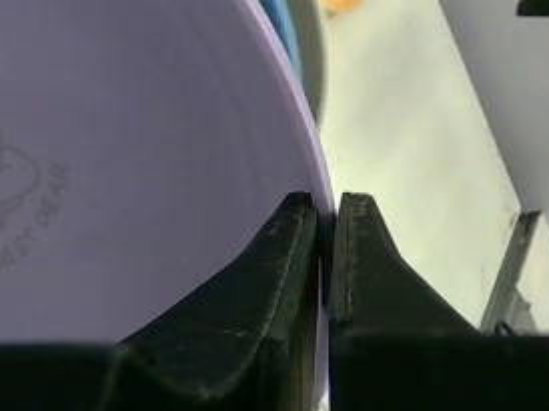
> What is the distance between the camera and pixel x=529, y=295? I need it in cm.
98.6
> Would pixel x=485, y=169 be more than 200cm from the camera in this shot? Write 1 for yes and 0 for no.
0
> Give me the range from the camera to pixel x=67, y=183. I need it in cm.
20.4
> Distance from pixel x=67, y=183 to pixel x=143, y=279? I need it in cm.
3.1
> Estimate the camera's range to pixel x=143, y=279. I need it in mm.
202
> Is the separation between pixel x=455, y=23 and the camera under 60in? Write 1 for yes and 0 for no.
1
